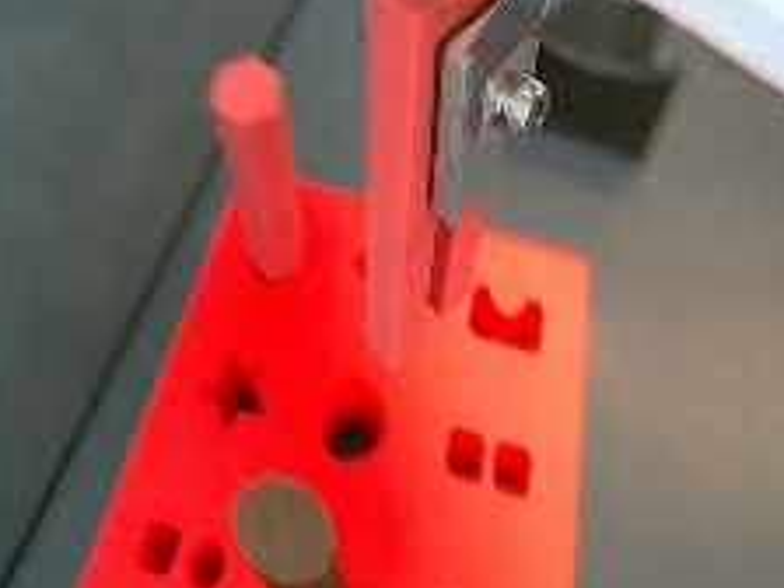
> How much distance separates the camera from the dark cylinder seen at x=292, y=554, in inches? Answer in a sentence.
The estimated depth of the dark cylinder seen at x=292, y=554 from the camera is 6.8 in.
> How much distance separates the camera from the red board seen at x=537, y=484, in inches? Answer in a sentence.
The estimated depth of the red board seen at x=537, y=484 from the camera is 11.1 in.
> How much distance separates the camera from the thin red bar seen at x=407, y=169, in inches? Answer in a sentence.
The estimated depth of the thin red bar seen at x=407, y=169 from the camera is 5.1 in.
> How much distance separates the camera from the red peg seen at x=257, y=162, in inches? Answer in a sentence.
The estimated depth of the red peg seen at x=257, y=162 from the camera is 10.5 in.
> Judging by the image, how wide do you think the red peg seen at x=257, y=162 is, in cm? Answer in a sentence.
The width across the red peg seen at x=257, y=162 works out to 3.1 cm.
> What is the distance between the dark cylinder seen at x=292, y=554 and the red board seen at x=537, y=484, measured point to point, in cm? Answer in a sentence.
Taking depth into account, the dark cylinder seen at x=292, y=554 and the red board seen at x=537, y=484 are 15.4 cm apart.
